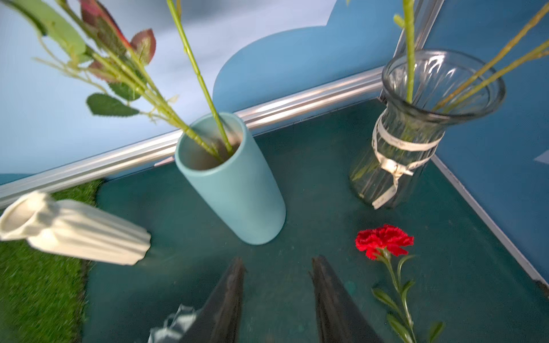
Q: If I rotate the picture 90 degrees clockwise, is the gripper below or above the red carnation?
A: above
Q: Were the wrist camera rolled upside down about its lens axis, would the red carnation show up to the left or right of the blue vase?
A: left
